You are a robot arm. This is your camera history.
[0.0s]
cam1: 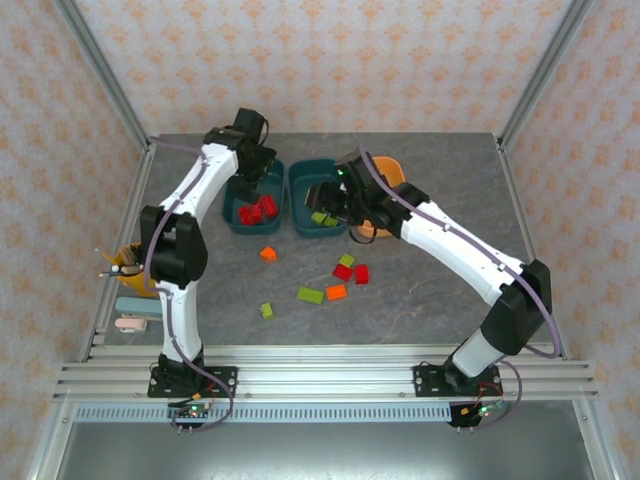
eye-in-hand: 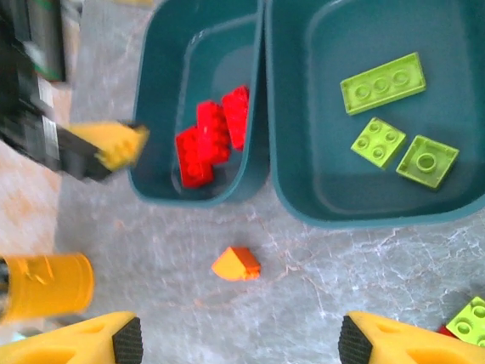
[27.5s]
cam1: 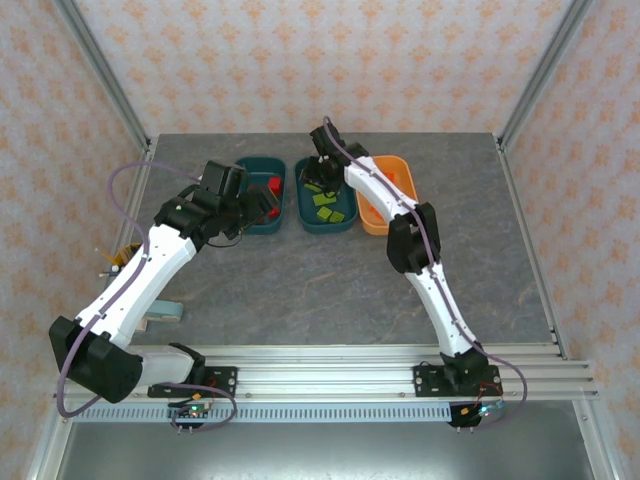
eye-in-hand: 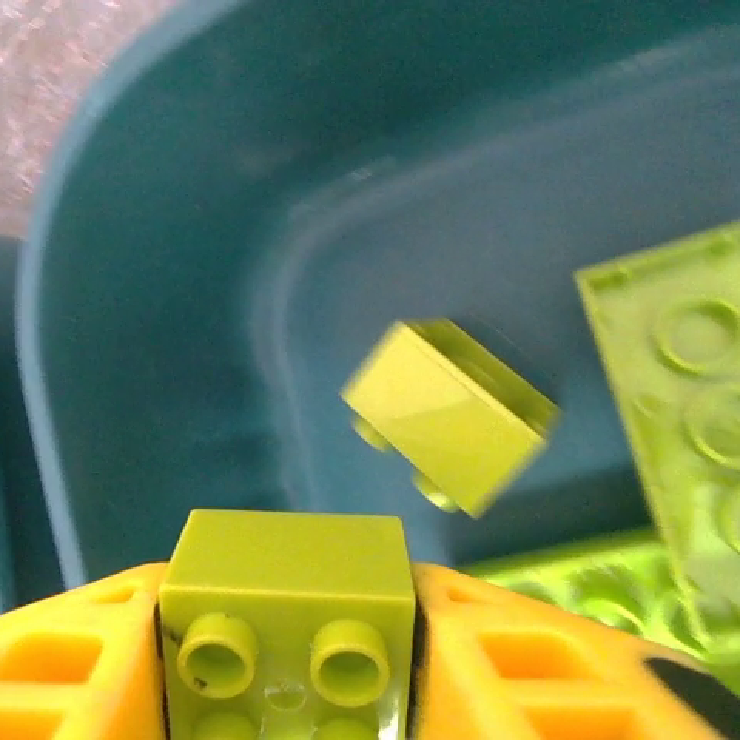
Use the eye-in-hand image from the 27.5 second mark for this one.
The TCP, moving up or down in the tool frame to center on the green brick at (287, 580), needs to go 15 mm up.
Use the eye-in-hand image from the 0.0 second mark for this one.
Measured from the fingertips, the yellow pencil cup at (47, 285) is 437 mm away.
